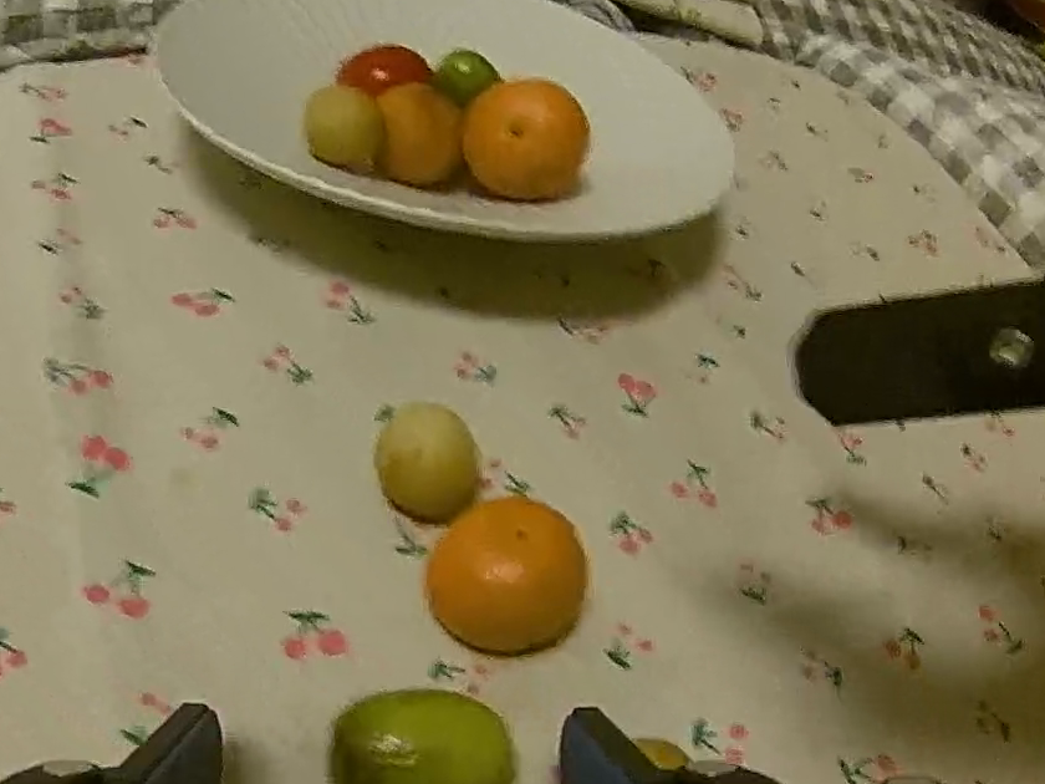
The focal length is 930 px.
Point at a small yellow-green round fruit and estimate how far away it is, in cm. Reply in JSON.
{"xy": [423, 453], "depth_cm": 21.4}
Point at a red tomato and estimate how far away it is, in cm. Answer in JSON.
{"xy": [409, 71], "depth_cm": 31.0}
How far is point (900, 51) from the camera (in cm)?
50.3
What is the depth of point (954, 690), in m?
0.213
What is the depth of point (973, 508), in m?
0.260
